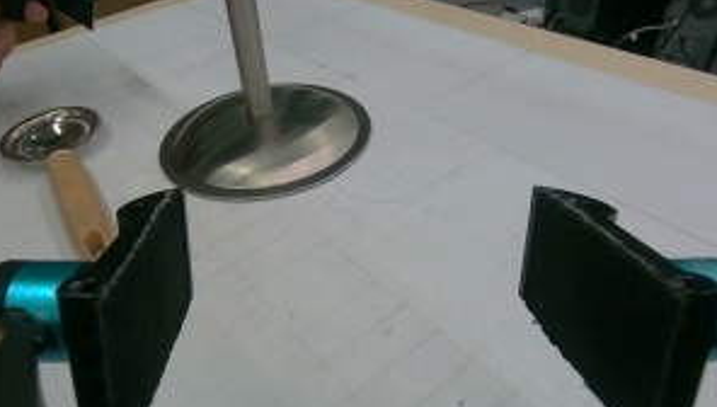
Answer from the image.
Pixel (141,289) has a depth from the camera of 3.0 inches.
From the viewpoint of this photo, pixel (122,400) is 2.7 inches away.
Along the optical axis, pixel (139,18) is offset behind pixel (311,337) by 14.0 inches.
The estimated depth of pixel (422,69) from the camera is 17.0 inches.
The distance between the camera and pixel (163,291) comes out to 3.4 inches.
Seen from the camera, pixel (652,141) lies at a depth of 13.1 inches.
The actual distance between pixel (652,141) and pixel (163,291) is close to 12.9 inches.
